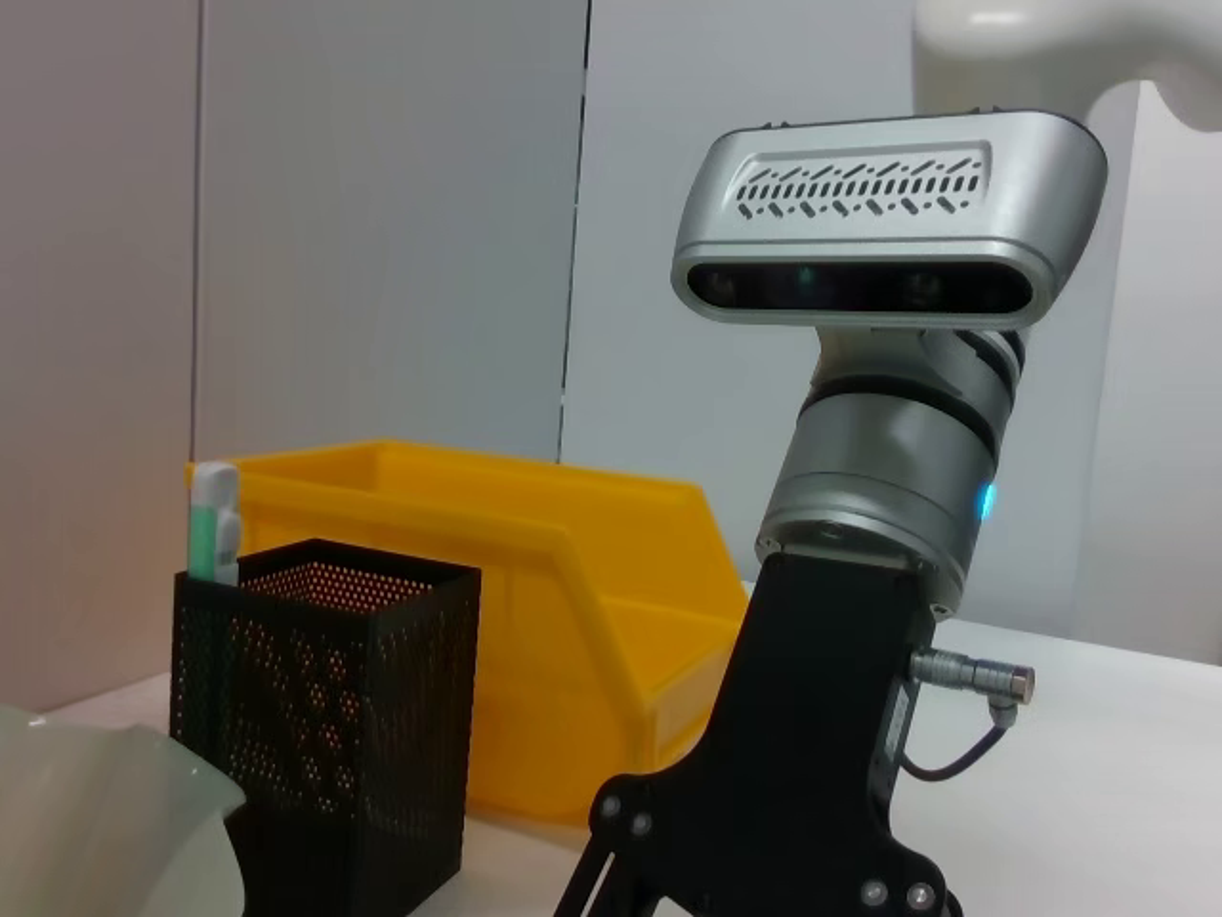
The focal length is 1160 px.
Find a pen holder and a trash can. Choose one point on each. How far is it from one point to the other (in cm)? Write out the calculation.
Pen holder: at (327, 705), depth ≈ 35.1 cm
Trash can: at (556, 591), depth ≈ 43.1 cm
Difference across the image ≈ 7.0 cm
Depth difference = 43.1 − 35.1 = 8.0 cm
Total distance = √(difference across the image² + depth difference²) = √(7.0² + 8.0²) = 10.6 cm
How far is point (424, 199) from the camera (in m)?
0.727
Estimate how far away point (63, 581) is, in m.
0.529
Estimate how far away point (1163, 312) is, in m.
2.209
